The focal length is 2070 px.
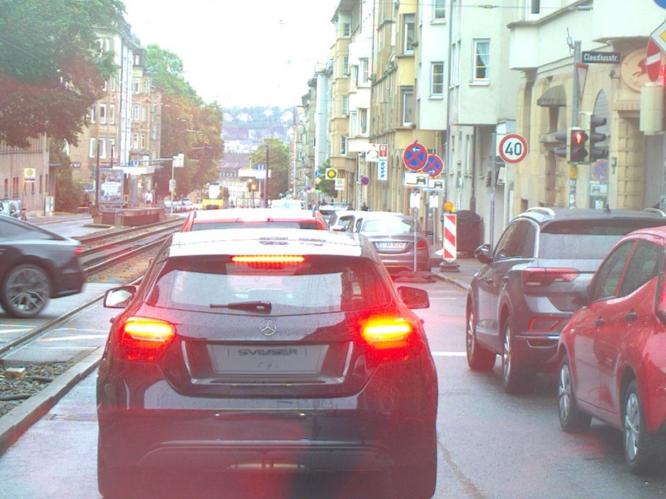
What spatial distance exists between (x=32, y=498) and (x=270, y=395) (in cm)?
151

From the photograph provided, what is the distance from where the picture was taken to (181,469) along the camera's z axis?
33.8 ft

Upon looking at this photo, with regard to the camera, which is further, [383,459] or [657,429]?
[657,429]

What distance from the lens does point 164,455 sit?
10.3 m

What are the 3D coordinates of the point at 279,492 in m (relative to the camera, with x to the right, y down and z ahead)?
(-0.27, 1.21, 10.37)

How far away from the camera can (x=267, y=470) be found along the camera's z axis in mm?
10443

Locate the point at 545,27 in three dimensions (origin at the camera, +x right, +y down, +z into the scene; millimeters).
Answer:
(5225, -5422, 51030)

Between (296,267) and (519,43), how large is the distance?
163 ft

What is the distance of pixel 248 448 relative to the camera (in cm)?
1032

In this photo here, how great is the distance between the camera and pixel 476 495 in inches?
407

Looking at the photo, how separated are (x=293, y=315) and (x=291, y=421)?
1.73 ft

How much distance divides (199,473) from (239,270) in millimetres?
1056

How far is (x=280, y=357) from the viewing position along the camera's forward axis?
34.0ft

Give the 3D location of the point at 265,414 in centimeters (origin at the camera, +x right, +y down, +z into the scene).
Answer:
(-33, 81, 1029)

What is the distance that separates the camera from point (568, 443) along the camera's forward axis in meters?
13.9

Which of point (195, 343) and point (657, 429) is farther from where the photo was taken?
point (657, 429)

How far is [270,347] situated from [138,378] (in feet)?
2.24

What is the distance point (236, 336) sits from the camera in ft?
34.0

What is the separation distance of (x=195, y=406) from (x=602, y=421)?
470cm

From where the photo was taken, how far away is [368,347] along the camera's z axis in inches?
411
